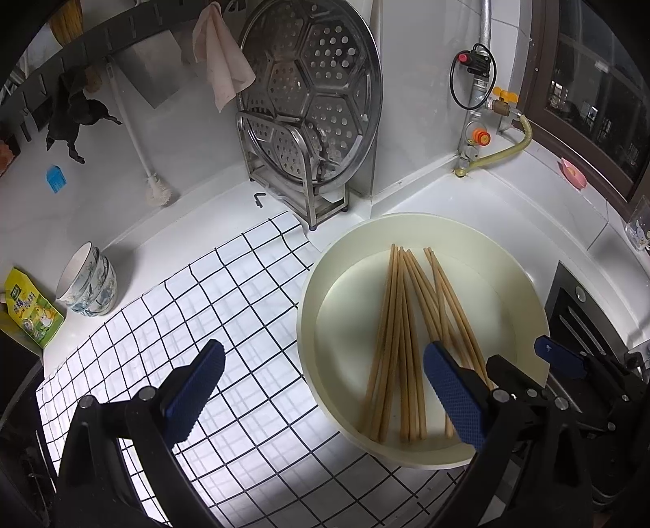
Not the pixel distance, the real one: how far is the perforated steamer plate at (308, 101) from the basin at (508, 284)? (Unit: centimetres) 34.6 cm
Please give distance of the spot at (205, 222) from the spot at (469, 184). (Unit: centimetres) 56.2 cm
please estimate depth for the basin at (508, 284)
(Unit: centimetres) 26.4 cm
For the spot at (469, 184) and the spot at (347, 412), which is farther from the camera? the spot at (469, 184)
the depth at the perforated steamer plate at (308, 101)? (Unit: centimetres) 25.1 cm
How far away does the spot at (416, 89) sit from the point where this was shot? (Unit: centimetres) 26.9 cm
